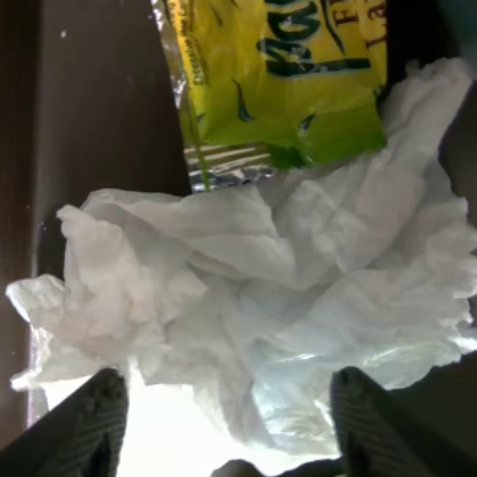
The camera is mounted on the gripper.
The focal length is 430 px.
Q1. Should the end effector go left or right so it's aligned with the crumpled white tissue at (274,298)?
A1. right

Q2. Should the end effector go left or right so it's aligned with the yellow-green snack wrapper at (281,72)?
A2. right

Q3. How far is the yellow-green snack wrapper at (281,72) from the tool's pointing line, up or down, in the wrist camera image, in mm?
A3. 65 up

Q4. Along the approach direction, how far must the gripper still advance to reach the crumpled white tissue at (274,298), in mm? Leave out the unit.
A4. 6

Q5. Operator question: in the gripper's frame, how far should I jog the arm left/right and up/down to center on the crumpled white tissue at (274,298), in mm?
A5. 12 right, 21 up

